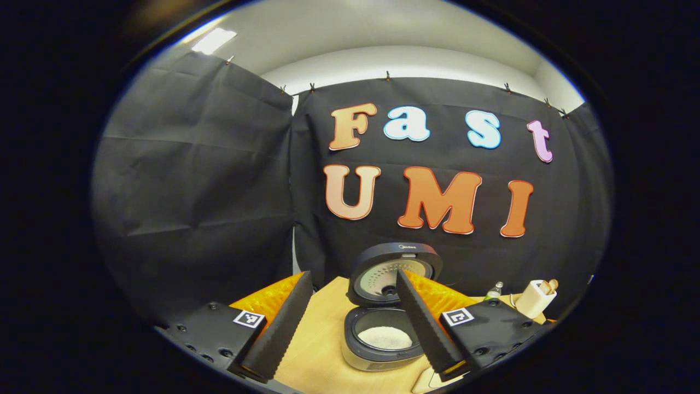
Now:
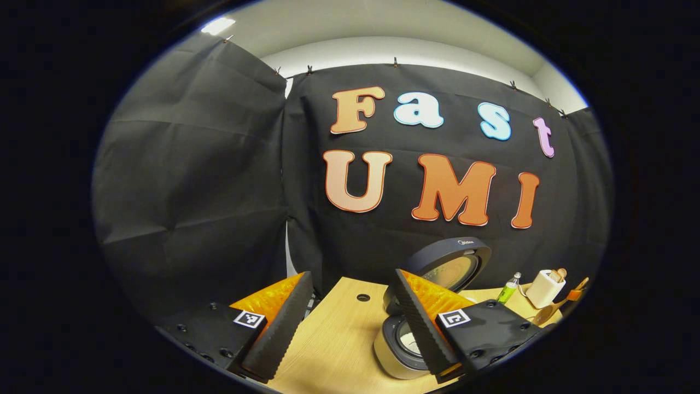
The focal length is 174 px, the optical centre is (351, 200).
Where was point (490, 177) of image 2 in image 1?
[476, 187]
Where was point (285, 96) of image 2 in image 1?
[292, 113]
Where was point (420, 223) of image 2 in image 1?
[406, 230]
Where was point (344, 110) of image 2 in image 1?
[340, 127]
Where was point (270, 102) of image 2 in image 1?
[278, 120]
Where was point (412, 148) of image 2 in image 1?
[399, 161]
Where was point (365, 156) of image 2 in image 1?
[358, 170]
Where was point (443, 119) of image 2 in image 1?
[429, 131]
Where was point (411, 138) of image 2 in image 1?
[399, 152]
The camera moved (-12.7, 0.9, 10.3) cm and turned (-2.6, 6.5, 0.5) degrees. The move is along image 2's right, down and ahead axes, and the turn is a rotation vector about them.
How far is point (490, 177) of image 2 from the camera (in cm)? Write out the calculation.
Same point in image 1: (476, 187)
Lens distortion: too large to triangulate
Depth by eye ≈ 56.4 cm
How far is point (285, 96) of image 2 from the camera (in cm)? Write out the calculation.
Same point in image 1: (292, 113)
Lens distortion: too large to triangulate
Depth by eye ≈ 89.4 cm
